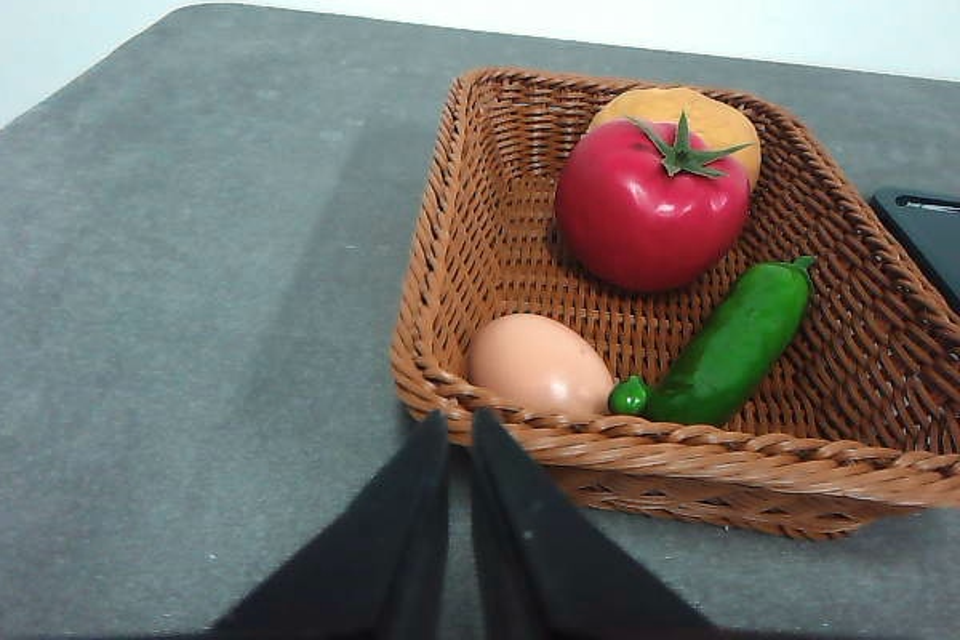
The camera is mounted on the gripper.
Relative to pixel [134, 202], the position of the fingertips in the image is lower.
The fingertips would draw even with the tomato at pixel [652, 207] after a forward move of 18.4cm.
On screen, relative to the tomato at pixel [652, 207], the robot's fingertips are lower.
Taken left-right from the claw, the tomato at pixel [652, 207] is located 7.8cm to the right.
